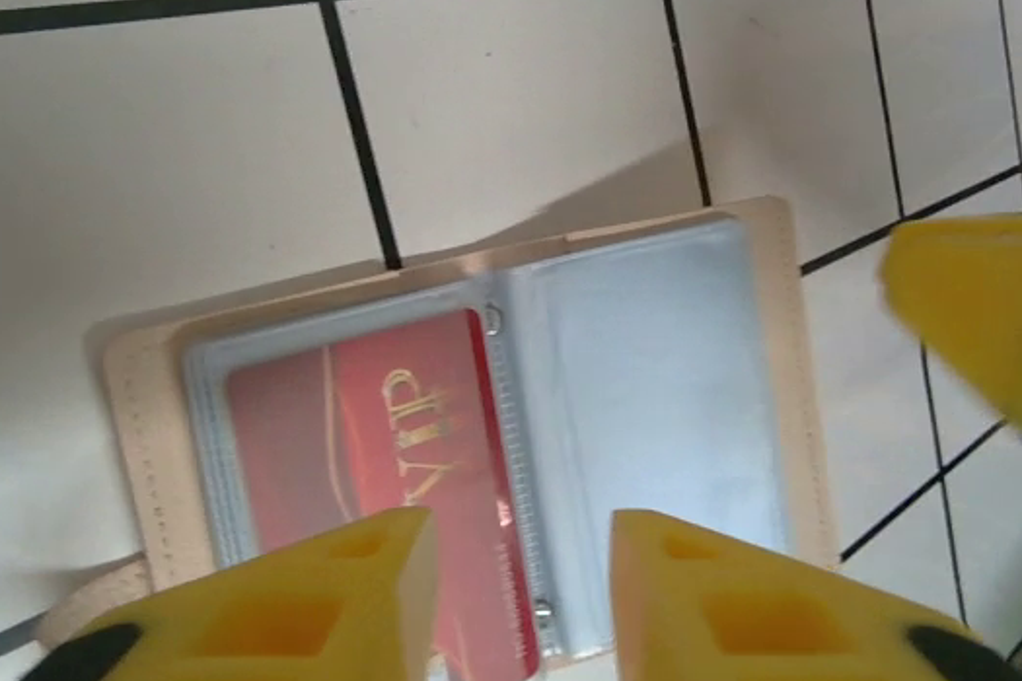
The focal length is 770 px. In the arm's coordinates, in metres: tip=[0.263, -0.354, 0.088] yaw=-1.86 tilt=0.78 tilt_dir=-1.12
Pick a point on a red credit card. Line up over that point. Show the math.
Red credit card: pixel (374, 423)
Where the gripper would land: (315, 449)
Offset right in the image ≈ 0.012 m
Offset up in the image ≈ 0.004 m
Image right, in the arm's axes = (cos(yaw), sin(yaw)) = (cos(-1.86), sin(-1.86)) = (-0.285, -0.958)
Image up, in the arm's axes = (-sin(yaw), cos(yaw)) = (0.958, -0.285)
Move = offset right · image right + offset up · image up = 0.012 · (-0.285, -0.958) + 0.004 · (0.958, -0.285) = (0.000, -0.013) m
Goal = tip + move = (0.263, -0.354) + (0.000, -0.013) = (0.263, -0.367) m
Distance to move = √(0.000² + (-0.013)²) = 0.013 m
Already lined up (within 0.02 m)? 0.013 < 0.02, so yes
